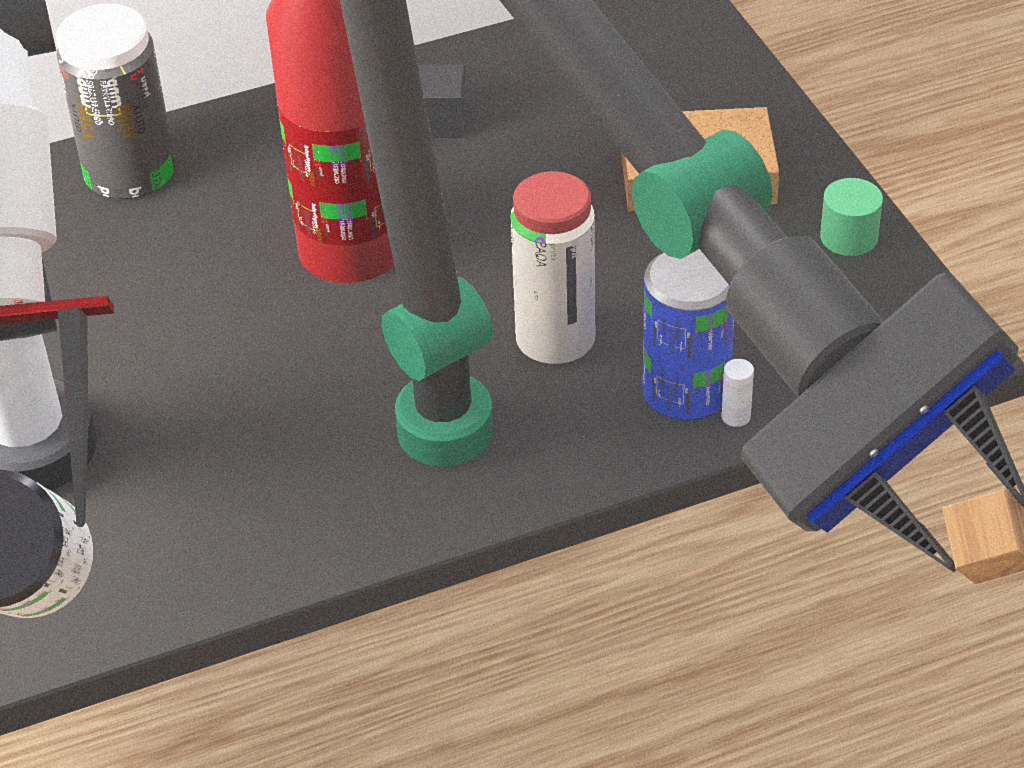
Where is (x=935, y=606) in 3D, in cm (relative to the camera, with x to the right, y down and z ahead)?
(46.4, 24.4, 241.3)

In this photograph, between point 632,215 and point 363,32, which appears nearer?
point 363,32

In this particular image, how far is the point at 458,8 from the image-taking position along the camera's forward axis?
7.529 feet

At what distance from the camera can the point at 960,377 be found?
3.706ft

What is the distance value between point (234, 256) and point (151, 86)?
0.152 meters

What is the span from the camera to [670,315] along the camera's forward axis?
1.570 metres

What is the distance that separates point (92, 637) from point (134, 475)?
0.150m

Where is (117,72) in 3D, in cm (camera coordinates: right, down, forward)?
(-31.3, -24.7, 175.1)

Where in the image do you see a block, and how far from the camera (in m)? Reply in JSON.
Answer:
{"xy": [986, 536], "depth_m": 1.093}

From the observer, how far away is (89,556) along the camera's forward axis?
126.1 cm

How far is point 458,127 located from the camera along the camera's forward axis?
1.880m

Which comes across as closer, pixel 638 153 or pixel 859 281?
pixel 638 153

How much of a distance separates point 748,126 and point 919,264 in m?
0.189

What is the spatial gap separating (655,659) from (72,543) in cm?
125.4

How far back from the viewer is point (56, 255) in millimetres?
1800

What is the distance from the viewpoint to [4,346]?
1.532m

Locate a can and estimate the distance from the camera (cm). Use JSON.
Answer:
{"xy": [685, 336], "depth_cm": 158.0}

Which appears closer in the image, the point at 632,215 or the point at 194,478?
the point at 194,478

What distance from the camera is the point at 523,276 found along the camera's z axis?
64.34 inches
